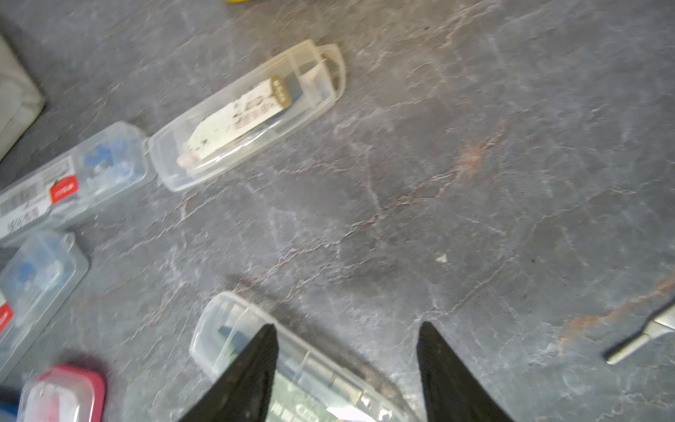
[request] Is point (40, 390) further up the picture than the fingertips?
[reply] No
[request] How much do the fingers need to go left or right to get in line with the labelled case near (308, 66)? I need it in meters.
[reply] Left 0.023 meters
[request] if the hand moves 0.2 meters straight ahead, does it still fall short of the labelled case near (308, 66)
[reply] No
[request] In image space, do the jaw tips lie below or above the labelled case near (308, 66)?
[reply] Below
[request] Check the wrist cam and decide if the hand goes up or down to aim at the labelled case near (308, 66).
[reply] Up
